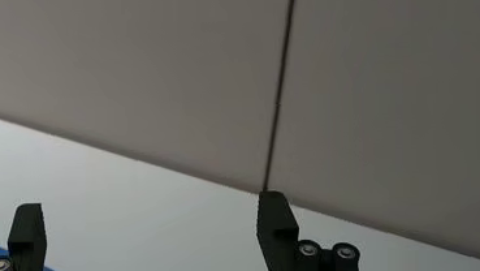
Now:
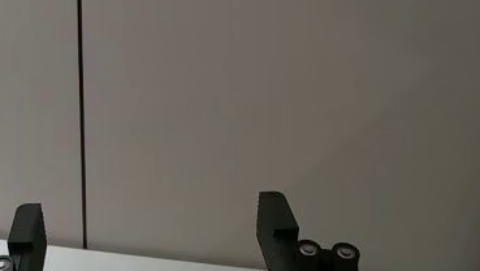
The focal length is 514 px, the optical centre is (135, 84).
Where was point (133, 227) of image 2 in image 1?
[325, 184]
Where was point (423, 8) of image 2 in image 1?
out of view
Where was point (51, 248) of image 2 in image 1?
[227, 190]
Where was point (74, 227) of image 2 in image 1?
[255, 172]
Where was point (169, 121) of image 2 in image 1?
[397, 70]
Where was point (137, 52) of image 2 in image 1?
out of view
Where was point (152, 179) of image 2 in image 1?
[360, 135]
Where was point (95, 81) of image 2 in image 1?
[308, 12]
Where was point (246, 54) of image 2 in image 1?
out of view
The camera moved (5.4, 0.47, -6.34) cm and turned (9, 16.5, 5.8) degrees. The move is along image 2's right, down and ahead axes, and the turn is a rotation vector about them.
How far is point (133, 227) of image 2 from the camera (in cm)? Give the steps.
In image 1: (325, 184)
Lens distortion: small
Corrected for the turn = (325, 184) rotated by (-9, -16.5, -5.8) degrees = (186, 250)
Disparity in x = 186 - 133 = 53 px
Pixels from centre = 186 - 135 = 51 px
Depth = (focal length * move right - pixels from centre * move ahead) / disparity = (514 * 5.4 - 51 * (-6.34)) / 53 = (2775.6 - (-323.34)) / 53 = 3098.94 / 53 = 58.5 cm
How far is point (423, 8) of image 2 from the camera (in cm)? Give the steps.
In image 1: out of view, so can't triangulate
Depth by eye ≈ 44.0 cm
